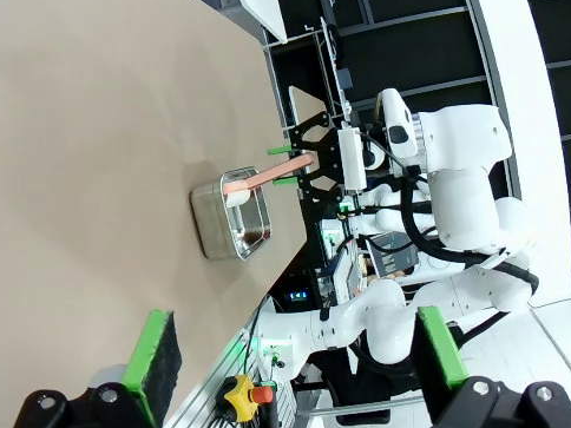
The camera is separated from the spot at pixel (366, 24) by 148 in.
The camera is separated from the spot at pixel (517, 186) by 145 in.
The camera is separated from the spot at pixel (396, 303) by 41 in.
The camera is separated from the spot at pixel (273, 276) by 34 in.
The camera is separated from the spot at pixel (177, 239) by 21 in.
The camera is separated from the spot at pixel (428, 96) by 150 in.
